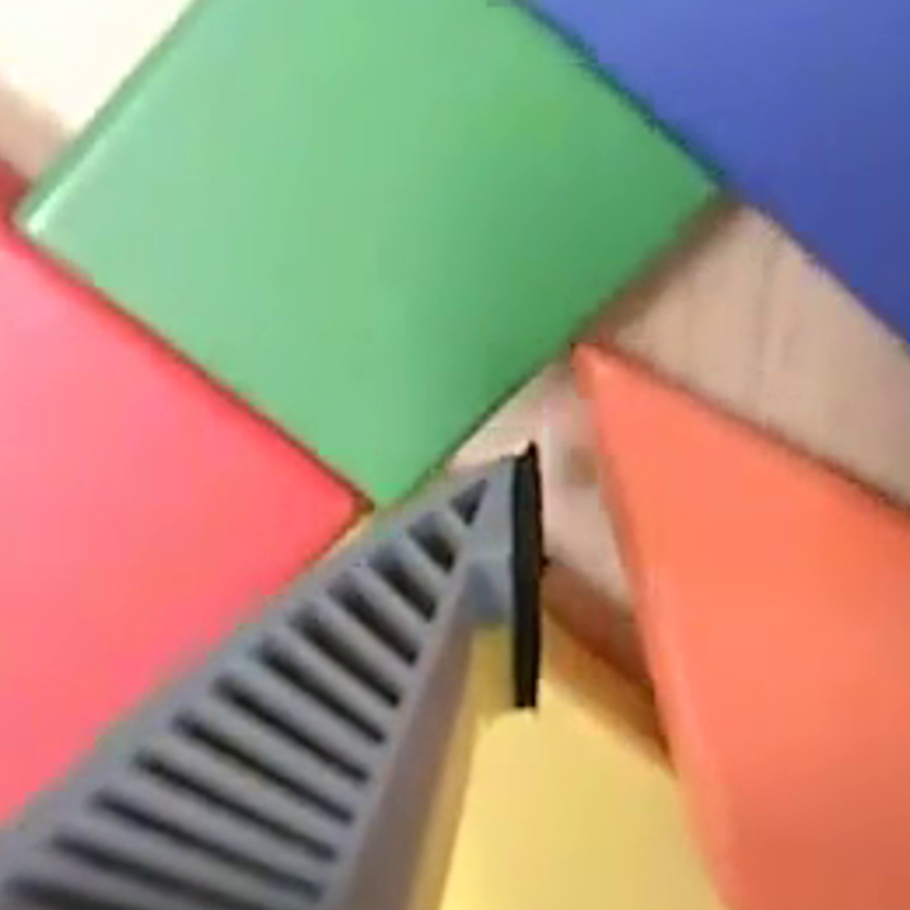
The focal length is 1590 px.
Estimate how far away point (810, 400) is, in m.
0.126
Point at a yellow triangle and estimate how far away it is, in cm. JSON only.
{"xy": [554, 866], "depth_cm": 13.9}
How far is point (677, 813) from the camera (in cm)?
13.7
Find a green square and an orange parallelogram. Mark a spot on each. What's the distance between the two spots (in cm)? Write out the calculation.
Green square: pixel (358, 166), depth ≈ 11.1 cm
Orange parallelogram: pixel (813, 673), depth ≈ 13.0 cm
Gap across the image ≈ 5.3 cm
Depth gap = 13.0 - 11.1 = 1.9 cm
Distance = √(gap across the image² + depth gap²) = √(5.3² + 1.9²) = 5.6 cm
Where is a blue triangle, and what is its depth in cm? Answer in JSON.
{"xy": [883, 26], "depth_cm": 11.1}
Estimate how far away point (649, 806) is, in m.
0.137
